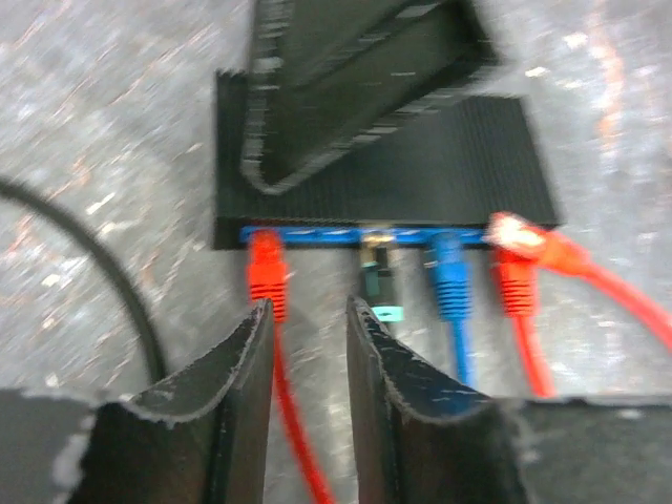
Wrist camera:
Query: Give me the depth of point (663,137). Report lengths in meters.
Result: Roughly 0.264 meters.
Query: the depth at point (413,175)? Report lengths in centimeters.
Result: Roughly 17.9 centimeters.
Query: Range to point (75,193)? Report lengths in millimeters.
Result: Roughly 171 millimeters.
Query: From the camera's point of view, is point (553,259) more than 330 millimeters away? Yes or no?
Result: No.
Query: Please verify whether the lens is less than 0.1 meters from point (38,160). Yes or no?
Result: No.
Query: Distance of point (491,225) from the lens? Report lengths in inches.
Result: Roughly 7.1 inches.
